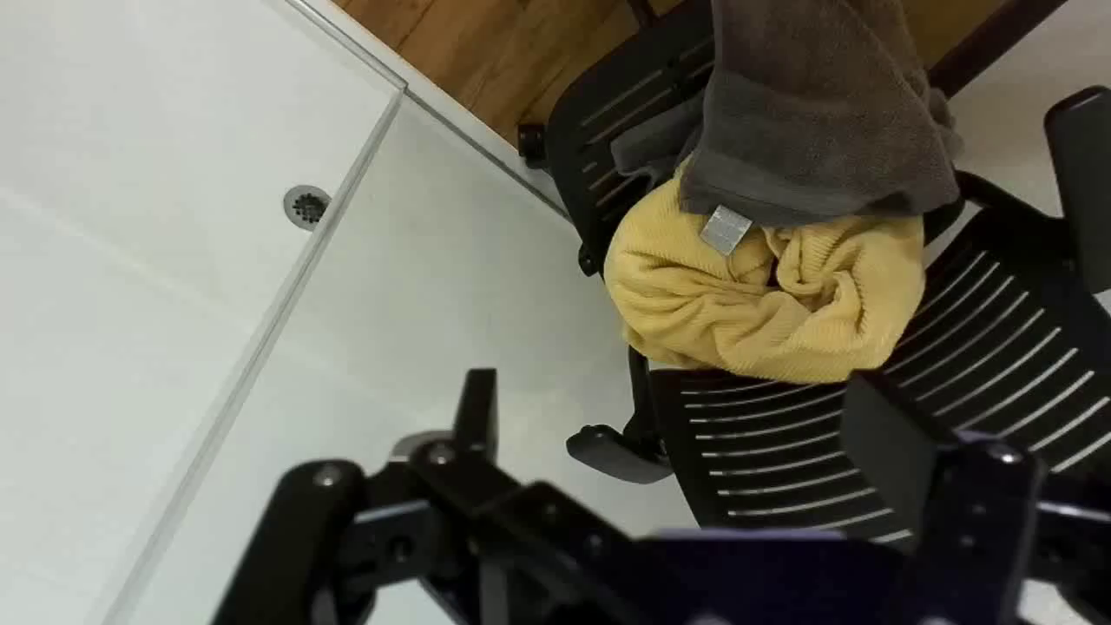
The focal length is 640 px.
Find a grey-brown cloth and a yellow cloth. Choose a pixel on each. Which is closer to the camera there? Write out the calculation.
Grey-brown cloth: at (807, 130), depth ≈ 72.8 cm
Yellow cloth: at (746, 322), depth ≈ 85.1 cm
Depths: 72.8 < 85.1
Answer: grey-brown cloth
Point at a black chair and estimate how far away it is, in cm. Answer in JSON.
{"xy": [764, 461], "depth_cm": 79.9}
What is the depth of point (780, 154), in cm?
75.0
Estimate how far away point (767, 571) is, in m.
0.091
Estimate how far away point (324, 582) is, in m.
0.086
